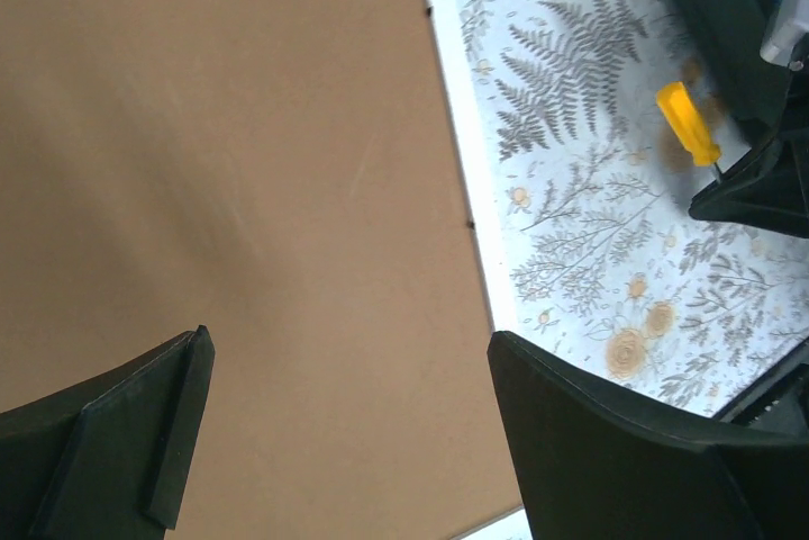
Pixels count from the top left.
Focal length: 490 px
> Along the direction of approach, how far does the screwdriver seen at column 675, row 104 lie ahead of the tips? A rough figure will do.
8 in
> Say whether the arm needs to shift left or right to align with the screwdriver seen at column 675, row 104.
right
